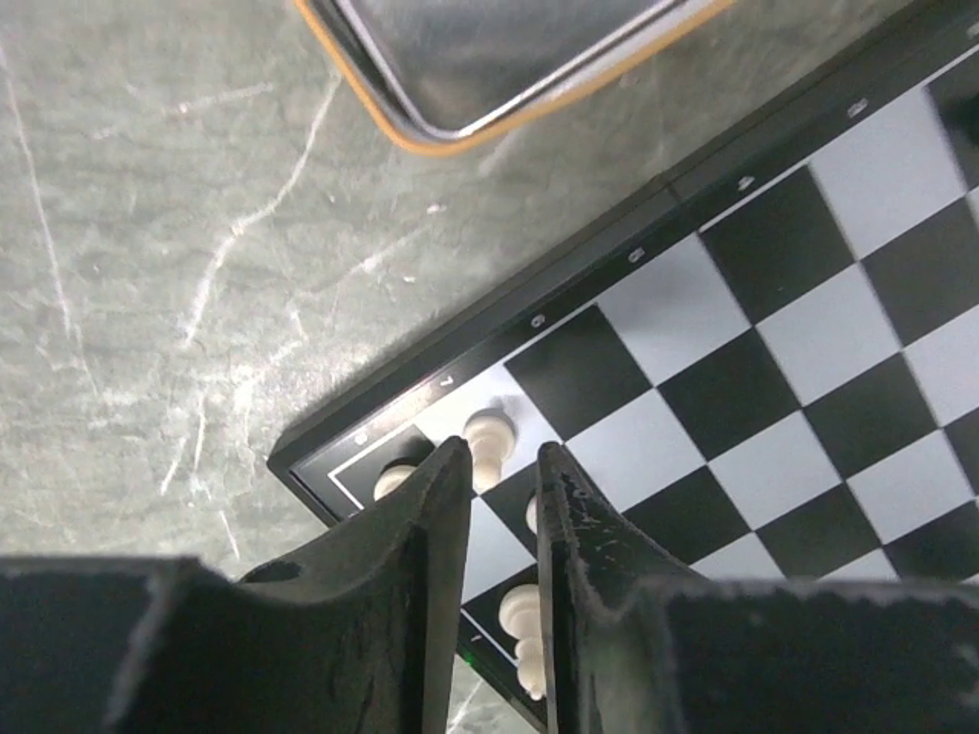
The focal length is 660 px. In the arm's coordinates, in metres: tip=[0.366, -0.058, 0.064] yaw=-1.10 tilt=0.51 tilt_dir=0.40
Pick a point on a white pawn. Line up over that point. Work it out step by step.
White pawn: at (491, 428)
Going straight down, the gripper lands at: (503, 377)
Offset right in the image ~ -0.004 m
Offset up in the image ~ -0.016 m
Image right, in the arm's axes = (cos(yaw), sin(yaw)) = (cos(-1.10), sin(-1.10)) = (0.454, -0.891)
Image up, in the arm's axes = (-sin(yaw), cos(yaw)) = (0.891, 0.454)
Move = offset right * image right + offset up * image up = -0.004 * (0.454, -0.891) + (-0.016) * (0.891, 0.454) = (-0.016, -0.004) m
Goal = tip + move = (0.366, -0.058) + (-0.016, -0.004) = (0.350, -0.062) m
Length of the move = sqrt((-0.016)**2 + (-0.004)**2) = 0.016 m
Lined up to begin with (within 0.02 m)? 0.016 < 0.02, so yes
